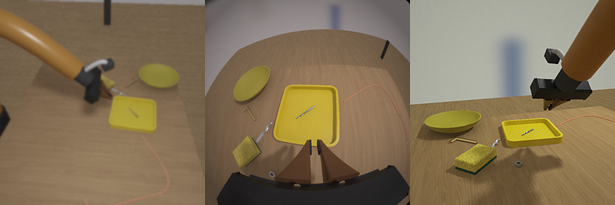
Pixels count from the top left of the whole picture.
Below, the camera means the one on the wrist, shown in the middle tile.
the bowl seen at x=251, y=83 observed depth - 347 millimetres
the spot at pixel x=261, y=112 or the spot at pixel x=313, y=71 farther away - The spot at pixel x=313, y=71
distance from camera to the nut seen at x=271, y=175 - 169 millimetres
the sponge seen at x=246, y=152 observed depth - 182 millimetres
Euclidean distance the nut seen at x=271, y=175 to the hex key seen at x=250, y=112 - 215 millimetres
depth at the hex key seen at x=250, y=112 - 267 millimetres
